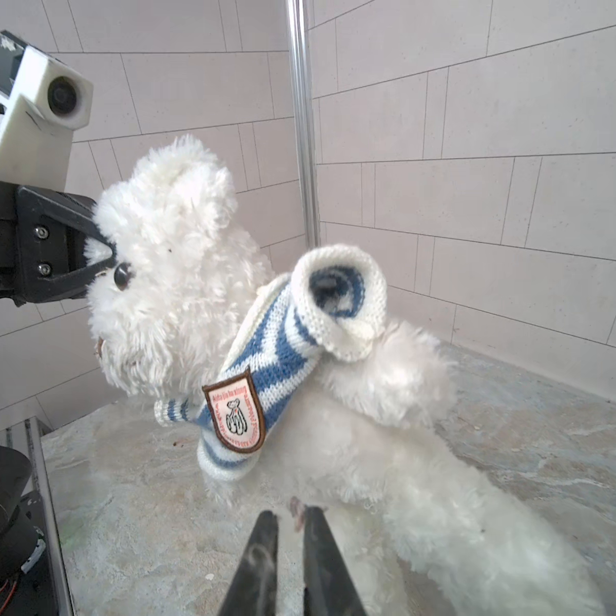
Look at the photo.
left/right distance from the fingertips to the badge at pixel (x=234, y=411) left by 0.020 m
The bear at pixel (x=181, y=257) closer than 0.08 m to the fingertips? Write 1 for yes and 0 for no. 0
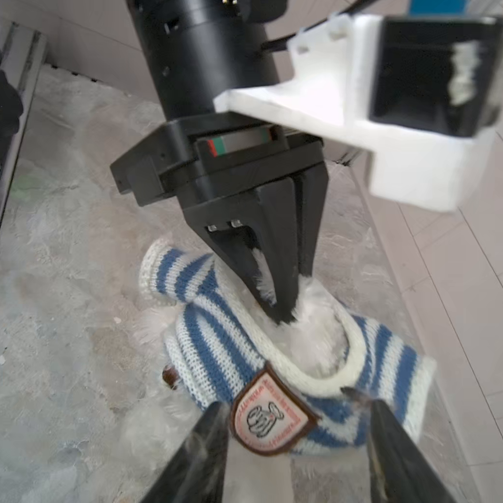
left/right distance from the fingertips to the striped knit sweater at pixel (x=213, y=348) left by 0.035 m
The chest badge at pixel (x=269, y=416) closer than 0.1 m to the fingertips? Write 1 for yes and 0 for no. 1
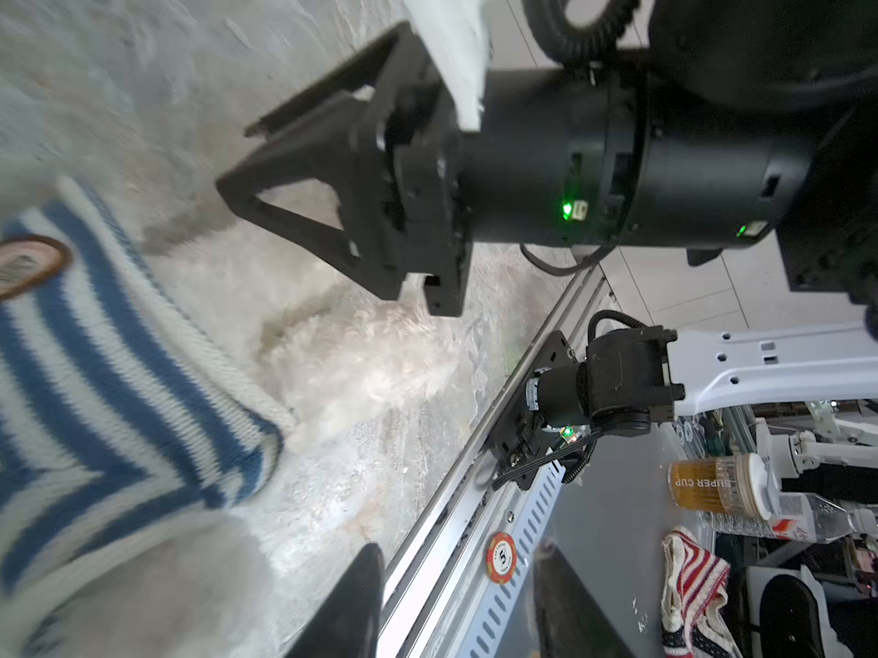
left/right distance from the fingertips to the fur at pixel (x=359, y=364) left by 0.048 m
The shirt at pixel (x=91, y=399) closer than 0.062 m to the fingertips? Write 1 for yes and 0 for no. 0
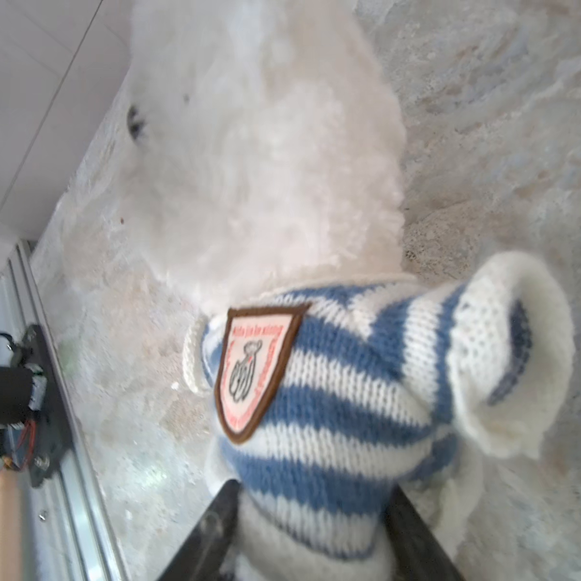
left/right distance from the fingertips to the chest badge at pixel (x=253, y=372) left by 0.012 m
